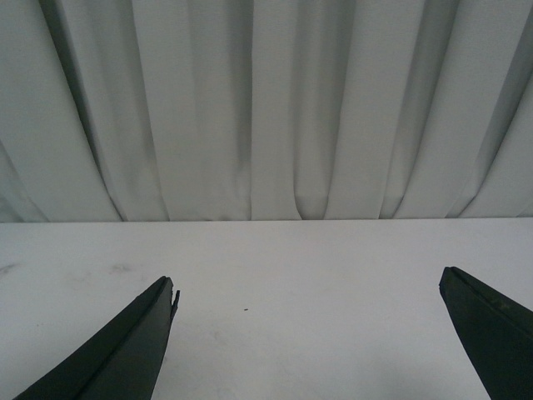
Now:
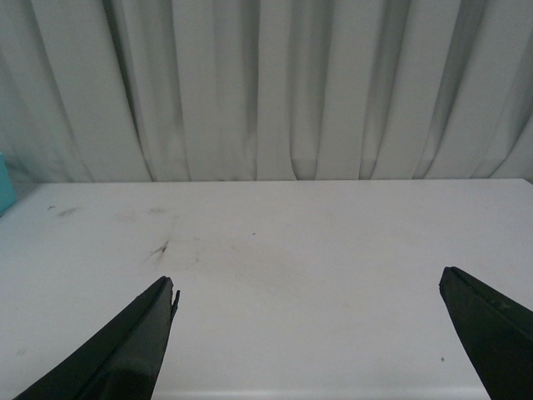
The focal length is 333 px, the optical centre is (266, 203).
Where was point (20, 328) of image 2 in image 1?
[20, 329]
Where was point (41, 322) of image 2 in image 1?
[41, 322]
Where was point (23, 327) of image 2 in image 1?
[23, 327]
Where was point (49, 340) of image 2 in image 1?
[49, 340]
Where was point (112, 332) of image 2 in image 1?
on the gripper
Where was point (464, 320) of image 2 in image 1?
on the gripper
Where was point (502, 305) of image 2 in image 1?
on the gripper
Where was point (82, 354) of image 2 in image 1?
on the gripper
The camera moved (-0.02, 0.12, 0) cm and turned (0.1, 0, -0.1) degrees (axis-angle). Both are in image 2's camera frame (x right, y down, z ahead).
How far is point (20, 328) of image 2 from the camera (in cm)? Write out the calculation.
Same point in image 1: (20, 329)
Lens distortion: small
Without the rotation = (20, 329) rotated by (-0.1, 0, 0.1) degrees = (20, 329)
Shift in y = 329 - 328 = 1 px, too small to triangulate
Depth ≈ 40.2 cm
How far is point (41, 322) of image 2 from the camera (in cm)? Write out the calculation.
Same point in image 1: (41, 322)
Lens distortion: small
Without the rotation = (41, 322) rotated by (-0.1, 0, 0.1) degrees = (41, 322)
Shift in x = 41 - 41 = 0 px, too small to triangulate
Depth ≈ 41.0 cm
